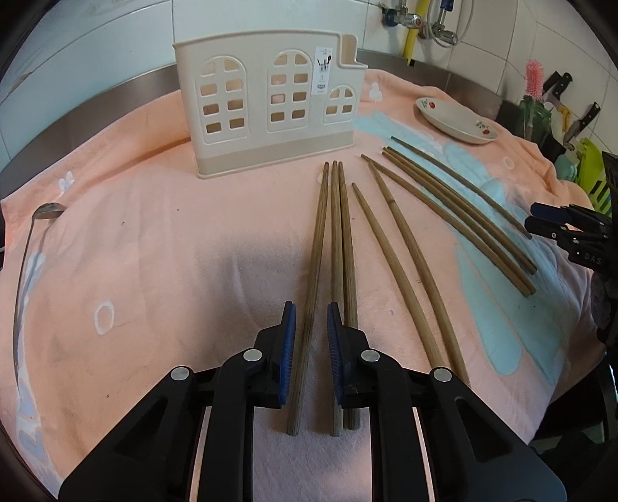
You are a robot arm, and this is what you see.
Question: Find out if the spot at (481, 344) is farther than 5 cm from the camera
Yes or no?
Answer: Yes

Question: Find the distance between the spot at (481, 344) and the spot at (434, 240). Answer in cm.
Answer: Between the spot at (481, 344) and the spot at (434, 240), the distance is 9.8 cm.

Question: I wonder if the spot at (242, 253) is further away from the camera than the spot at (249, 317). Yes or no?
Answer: Yes

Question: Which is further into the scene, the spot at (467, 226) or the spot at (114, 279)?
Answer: Between the spot at (467, 226) and the spot at (114, 279), the one lying at greater depth is the spot at (467, 226).

